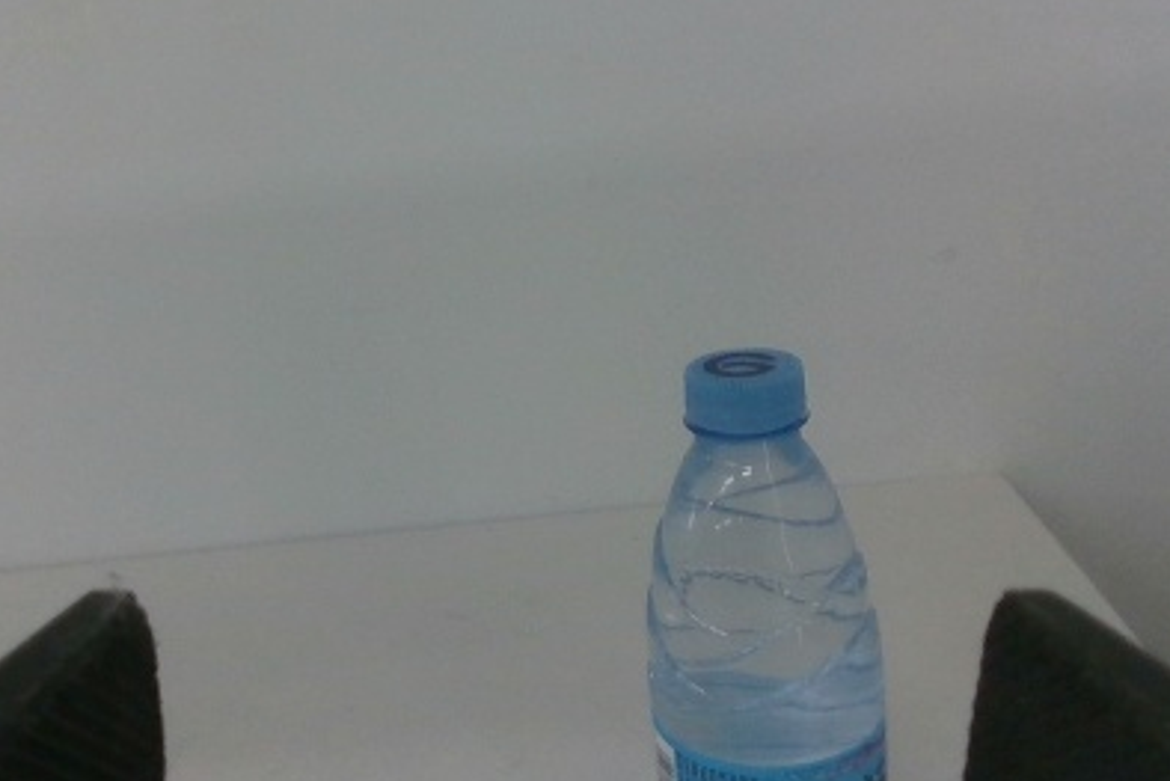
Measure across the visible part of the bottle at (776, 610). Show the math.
Real span ≈ 6.1 cm
Endpoints: (649, 614), (872, 608)
Span in the image = √((872 − 649)² + (614 − 608)²) = 223 px
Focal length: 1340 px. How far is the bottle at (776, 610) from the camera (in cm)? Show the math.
Depth = focal length × real span ÷ span in the image = 1340 × 6.1 ÷ 223 = 36.7 cm
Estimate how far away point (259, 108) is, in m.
0.607
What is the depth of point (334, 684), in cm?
54.1
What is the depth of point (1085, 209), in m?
0.616
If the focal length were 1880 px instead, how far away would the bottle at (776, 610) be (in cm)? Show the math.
Depth = focal length × real span ÷ span in the image = 1880 × 6.1 ÷ 223 = 51.4 cm
